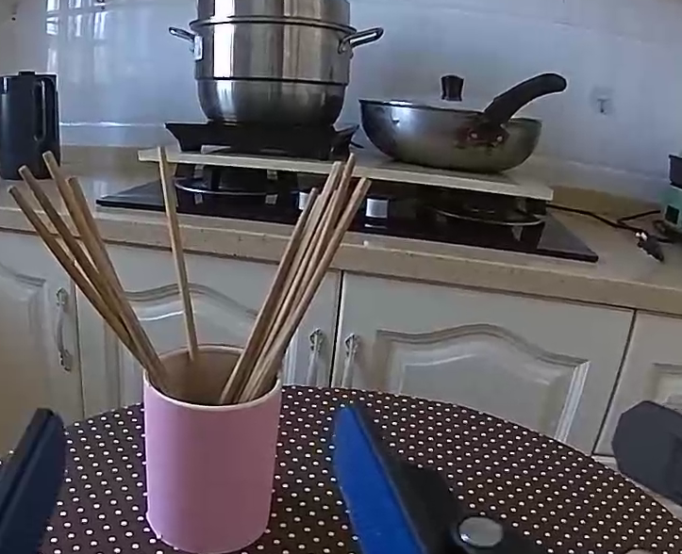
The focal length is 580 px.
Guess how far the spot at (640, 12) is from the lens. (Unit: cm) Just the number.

109.1

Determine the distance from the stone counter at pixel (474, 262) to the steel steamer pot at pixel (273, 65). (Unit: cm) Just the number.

45.3

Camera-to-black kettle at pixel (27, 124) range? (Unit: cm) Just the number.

103.5

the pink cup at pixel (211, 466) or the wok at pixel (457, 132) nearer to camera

pink cup

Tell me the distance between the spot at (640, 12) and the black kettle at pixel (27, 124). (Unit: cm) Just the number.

136.6

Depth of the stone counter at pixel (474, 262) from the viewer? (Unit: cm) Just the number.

71.8

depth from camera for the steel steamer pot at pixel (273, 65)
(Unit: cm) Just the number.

88.8

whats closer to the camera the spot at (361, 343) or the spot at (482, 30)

spot at (361, 343)

